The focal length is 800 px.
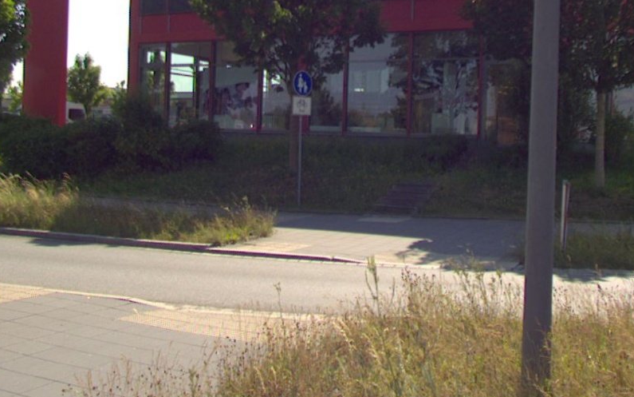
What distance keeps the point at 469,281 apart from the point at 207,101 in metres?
21.8

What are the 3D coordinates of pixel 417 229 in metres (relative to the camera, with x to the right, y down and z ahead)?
(1.90, 0.56, 15.21)

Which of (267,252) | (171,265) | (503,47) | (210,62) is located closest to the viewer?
(171,265)

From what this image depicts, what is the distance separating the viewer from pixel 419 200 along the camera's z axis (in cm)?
1831

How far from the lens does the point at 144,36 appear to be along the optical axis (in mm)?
31737

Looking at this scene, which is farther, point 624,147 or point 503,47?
point 624,147

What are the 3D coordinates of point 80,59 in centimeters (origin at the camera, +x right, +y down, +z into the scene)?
(-1685, -960, 5598)

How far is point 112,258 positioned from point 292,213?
718 centimetres

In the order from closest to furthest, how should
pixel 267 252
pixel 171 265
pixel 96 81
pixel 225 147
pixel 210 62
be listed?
pixel 171 265 → pixel 267 252 → pixel 225 147 → pixel 210 62 → pixel 96 81

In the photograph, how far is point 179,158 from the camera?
80.7 feet

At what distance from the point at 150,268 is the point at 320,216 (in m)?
7.85

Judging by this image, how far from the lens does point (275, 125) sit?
2951 centimetres

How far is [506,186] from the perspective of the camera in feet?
63.8

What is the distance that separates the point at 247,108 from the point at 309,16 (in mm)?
11092

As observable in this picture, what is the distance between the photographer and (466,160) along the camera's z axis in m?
23.2

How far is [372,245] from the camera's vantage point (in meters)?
13.3

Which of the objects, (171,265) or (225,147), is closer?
(171,265)

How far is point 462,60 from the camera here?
25497mm

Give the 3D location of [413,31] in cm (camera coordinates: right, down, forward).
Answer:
(319, -536, 2612)

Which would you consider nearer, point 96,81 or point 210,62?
point 210,62

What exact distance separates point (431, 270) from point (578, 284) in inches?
84.2

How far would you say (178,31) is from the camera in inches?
1222

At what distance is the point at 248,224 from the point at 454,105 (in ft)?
45.5
